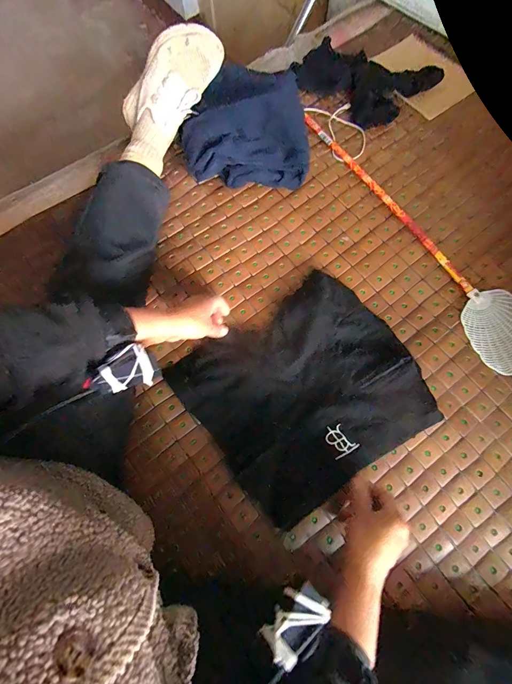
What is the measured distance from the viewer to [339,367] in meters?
0.483

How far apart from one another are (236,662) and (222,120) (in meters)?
0.796

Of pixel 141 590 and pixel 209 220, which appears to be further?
pixel 209 220

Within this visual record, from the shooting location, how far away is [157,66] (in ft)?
1.735

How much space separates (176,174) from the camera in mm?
626

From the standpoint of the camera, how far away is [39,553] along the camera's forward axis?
0.624 ft

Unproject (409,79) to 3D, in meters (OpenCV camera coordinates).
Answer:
(0.325, -0.557, 0.662)

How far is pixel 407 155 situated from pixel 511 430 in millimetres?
532

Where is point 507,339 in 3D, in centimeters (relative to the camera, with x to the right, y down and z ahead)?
(40.4, -0.5, 50.0)

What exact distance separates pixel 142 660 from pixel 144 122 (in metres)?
0.727

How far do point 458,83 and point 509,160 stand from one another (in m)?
0.212

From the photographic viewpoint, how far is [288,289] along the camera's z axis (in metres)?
0.554

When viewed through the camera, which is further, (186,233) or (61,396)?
(186,233)

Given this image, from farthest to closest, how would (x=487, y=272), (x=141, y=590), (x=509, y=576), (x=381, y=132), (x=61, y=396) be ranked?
(x=381, y=132), (x=487, y=272), (x=509, y=576), (x=61, y=396), (x=141, y=590)

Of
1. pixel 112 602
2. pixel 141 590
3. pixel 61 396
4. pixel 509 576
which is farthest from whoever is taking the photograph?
pixel 509 576

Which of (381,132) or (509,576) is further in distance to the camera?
(381,132)

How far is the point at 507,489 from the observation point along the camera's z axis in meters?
0.444

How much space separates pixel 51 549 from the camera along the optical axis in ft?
0.645

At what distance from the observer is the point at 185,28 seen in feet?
1.625

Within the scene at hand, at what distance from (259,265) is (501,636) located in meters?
0.604

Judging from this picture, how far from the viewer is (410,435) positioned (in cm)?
44.9

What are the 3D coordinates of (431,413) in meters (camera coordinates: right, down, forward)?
(0.252, 0.104, 0.450)

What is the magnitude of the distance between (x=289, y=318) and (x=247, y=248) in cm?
16.4
